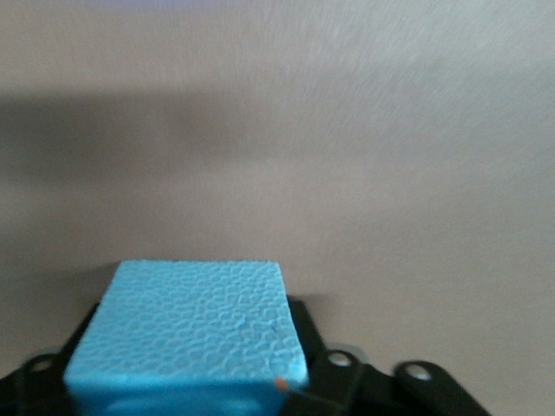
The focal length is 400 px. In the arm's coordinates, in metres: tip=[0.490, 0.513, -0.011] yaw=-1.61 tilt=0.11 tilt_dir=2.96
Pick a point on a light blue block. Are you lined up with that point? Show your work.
Light blue block: pixel (187, 338)
Spot straight below the gripper: (200, 315)
Offset right in the picture ~ 0.001 m
Offset up in the picture ~ 0.027 m (as if seen from straight overhead; perspective puts the point's pixel below the landing spot)
Picture right, in the arm's axes = (cos(yaw), sin(yaw)) = (cos(-1.61), sin(-1.61)) = (-0.039, -0.999)
Picture up, in the arm's axes = (-sin(yaw), cos(yaw)) = (0.999, -0.039)
Move = offset right * picture right + offset up * picture up = 0.001 * (-0.039, -0.999) + 0.027 * (0.999, -0.039) = (0.027, -0.002) m
New position = tip + move = (0.490, 0.513) + (0.027, -0.002) = (0.517, 0.511) m
Distance to move = sqrt(0.027**2 + (-0.002)**2) = 0.027 m
Lined up (within 0.02 m)? 0.027 >= 0.02, so no
